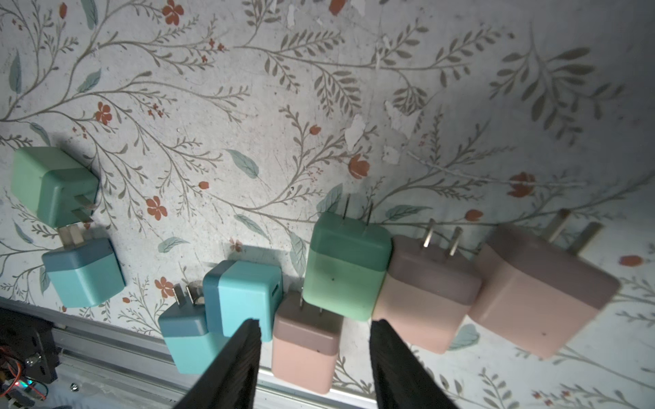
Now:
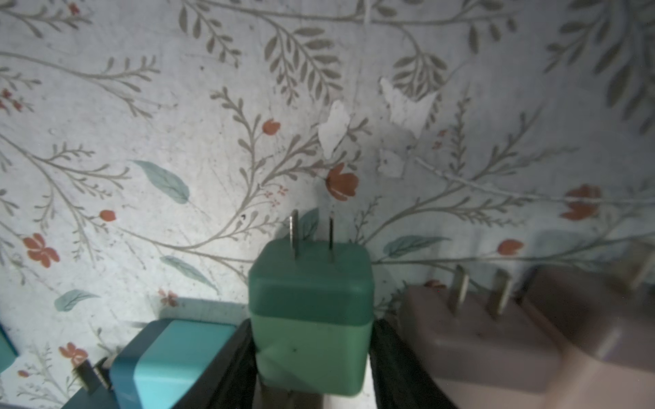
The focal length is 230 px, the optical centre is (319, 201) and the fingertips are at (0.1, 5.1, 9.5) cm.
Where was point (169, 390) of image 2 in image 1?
[241, 296]
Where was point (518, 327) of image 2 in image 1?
[460, 263]
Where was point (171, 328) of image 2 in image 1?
[238, 263]
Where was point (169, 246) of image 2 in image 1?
[240, 208]
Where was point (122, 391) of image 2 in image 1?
[208, 296]
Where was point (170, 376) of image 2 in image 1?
[242, 288]
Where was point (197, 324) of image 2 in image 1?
[254, 264]
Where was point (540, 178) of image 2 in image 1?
[491, 167]
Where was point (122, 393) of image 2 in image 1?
[208, 298]
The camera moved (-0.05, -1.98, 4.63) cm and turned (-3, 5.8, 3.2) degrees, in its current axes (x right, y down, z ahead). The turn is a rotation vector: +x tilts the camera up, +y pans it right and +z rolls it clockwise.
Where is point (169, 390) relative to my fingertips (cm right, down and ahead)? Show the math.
In image 1: (241, 296)
Lens distortion: small
Without the rotation = (241, 296) rotated by (3, -5.8, -3.2) degrees = (221, 290)
Shift in y = 290 - 390 = -100 px
Pixels from centre = 290 - 201 = 89 px
Depth = (focal length * move down - pixels from centre * move ahead) / shift = (230 * (-1.98) - 89 * 4.63) / (-100) = (-455.4 - 412.07) / (-100) = -867.47 / (-100) = 8.7 cm
Right of the camera: about -5.7 cm
Down from the camera: about 6.7 cm
Offset = (right, down, depth) - fingertips = (-5.7, 6.7, 8.7) - (0.1, 5.1, 9.5) = (-5.8, 1.6, -0.8) cm
Between the fingers? no
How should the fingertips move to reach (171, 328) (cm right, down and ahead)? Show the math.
In image 1: (238, 263)
Lens distortion: small
Without the rotation = (238, 263) rotated by (3, -5.8, -3.2) degrees = (216, 258)
Shift in y = 258 - 328 = -70 px
Pixels from centre = 258 - 201 = 57 px
Depth = (focal length * move down - pixels from centre * move ahead) / shift = (230 * (-1.98) - 57 * 4.63) / (-70) = (-455.4 - 263.91) / (-70) = -719.31 / (-70) = 10.3 cm
Right of the camera: about -6.6 cm
Down from the camera: about 5.3 cm
Offset = (right, down, depth) - fingertips = (-6.6, 5.3, 10.3) - (0.1, 5.1, 9.5) = (-6.7, 0.2, 0.8) cm
Between the fingers? no
